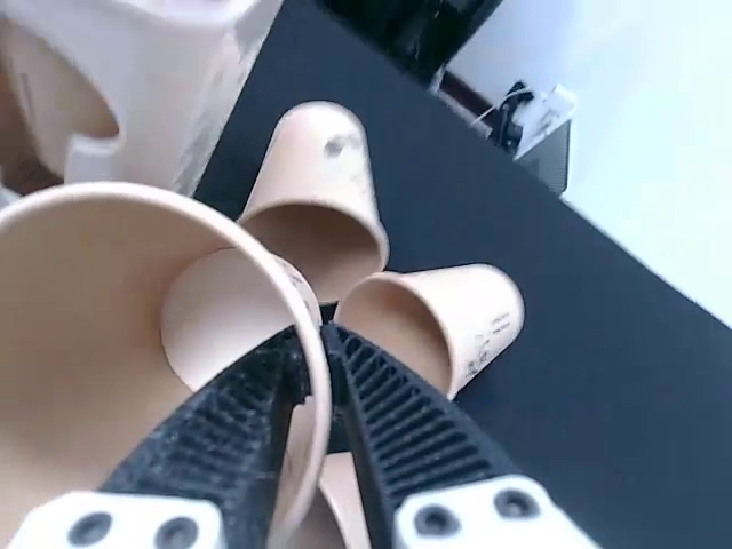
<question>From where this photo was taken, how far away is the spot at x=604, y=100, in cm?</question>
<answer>115.0</answer>
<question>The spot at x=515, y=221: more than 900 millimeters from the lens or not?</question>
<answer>No.</answer>
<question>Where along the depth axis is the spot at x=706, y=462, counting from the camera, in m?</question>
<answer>0.355</answer>
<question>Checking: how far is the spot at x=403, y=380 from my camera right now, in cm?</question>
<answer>11.0</answer>
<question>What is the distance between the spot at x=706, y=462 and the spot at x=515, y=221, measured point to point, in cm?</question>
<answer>21.0</answer>
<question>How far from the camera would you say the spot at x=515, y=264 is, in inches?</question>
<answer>14.3</answer>
